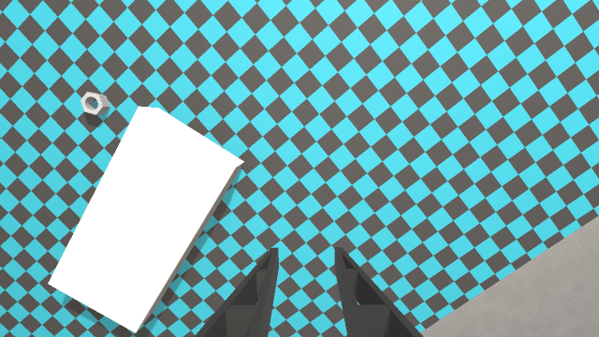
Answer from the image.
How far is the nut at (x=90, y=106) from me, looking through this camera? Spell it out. two hundred twenty-one millimetres
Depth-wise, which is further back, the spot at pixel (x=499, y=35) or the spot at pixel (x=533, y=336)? the spot at pixel (x=533, y=336)
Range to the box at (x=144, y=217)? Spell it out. two hundred ten millimetres
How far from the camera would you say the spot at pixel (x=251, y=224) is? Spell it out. two hundred thirty-nine millimetres
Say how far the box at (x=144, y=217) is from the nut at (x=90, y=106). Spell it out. one hundred two millimetres
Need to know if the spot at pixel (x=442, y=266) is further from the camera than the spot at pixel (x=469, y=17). yep
